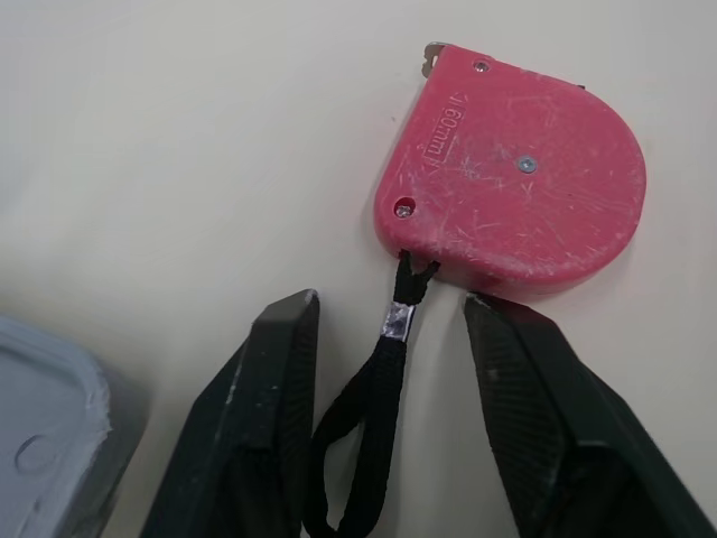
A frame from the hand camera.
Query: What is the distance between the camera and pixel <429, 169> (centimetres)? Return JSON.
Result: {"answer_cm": 10.1}
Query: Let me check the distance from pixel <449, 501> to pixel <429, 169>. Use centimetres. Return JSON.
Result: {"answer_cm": 7.1}
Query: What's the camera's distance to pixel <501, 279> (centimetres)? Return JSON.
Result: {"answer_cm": 9.4}
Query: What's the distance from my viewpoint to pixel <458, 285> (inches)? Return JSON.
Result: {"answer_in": 4.2}
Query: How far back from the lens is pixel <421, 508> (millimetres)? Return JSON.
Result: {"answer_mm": 87}
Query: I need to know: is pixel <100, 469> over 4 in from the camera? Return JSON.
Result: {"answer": false}
